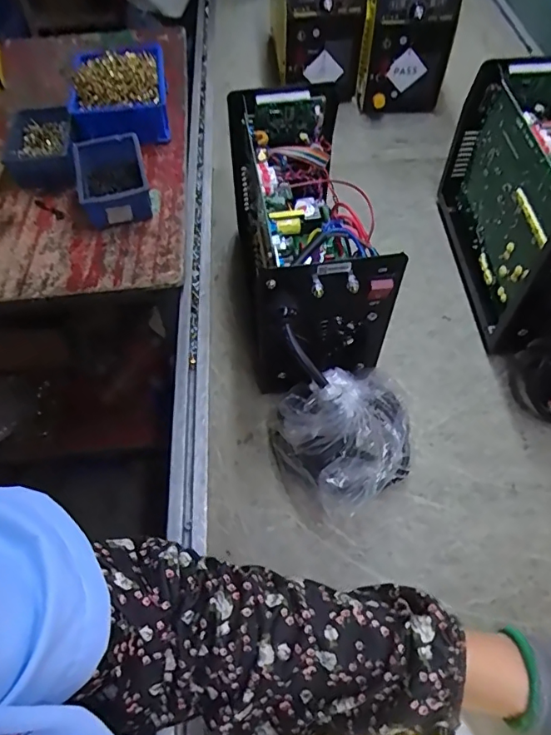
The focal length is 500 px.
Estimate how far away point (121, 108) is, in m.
0.808
